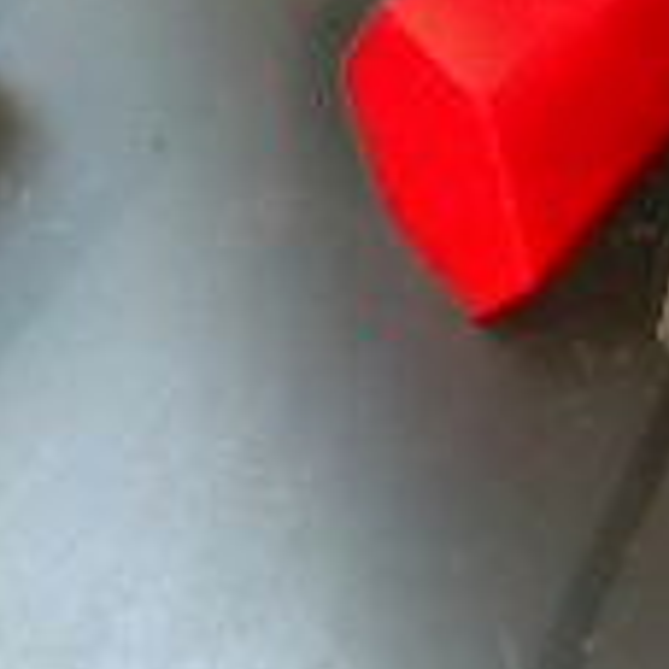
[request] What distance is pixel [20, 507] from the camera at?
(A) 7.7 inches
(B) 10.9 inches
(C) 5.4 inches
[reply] (C) 5.4 inches
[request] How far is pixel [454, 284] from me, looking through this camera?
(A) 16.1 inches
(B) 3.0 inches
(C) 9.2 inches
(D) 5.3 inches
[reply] (D) 5.3 inches
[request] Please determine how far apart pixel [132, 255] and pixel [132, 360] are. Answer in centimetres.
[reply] 1.5 centimetres
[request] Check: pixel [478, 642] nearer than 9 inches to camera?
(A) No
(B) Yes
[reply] (B) Yes
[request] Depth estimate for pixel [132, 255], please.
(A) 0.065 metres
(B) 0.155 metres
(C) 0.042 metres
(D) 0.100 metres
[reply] (B) 0.155 metres
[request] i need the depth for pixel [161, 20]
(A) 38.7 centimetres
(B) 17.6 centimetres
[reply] (B) 17.6 centimetres
